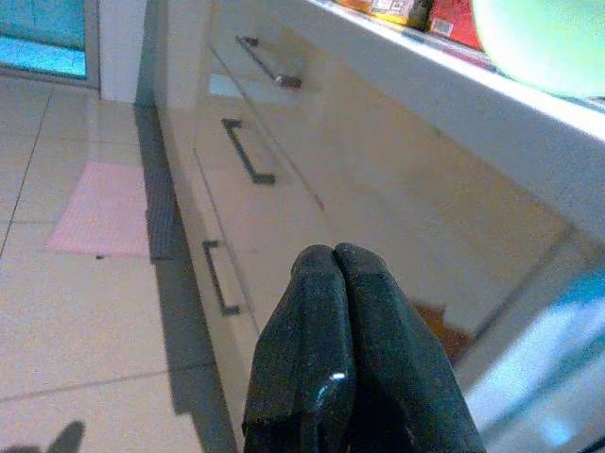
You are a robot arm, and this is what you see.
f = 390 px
Out of the spot at pixel (7, 199) and the drawer handles near (243, 155), which is closer in? Answer: the drawer handles near (243, 155)
Out of the spot at pixel (460, 188) and the spot at pixel (226, 210), which is closer in? Answer: the spot at pixel (460, 188)
Out of the spot at pixel (62, 424) and the spot at pixel (477, 120), which is closer in? Answer: the spot at pixel (477, 120)
Out of the spot at pixel (133, 248) and the spot at pixel (442, 387), which is closer in? Answer: the spot at pixel (442, 387)
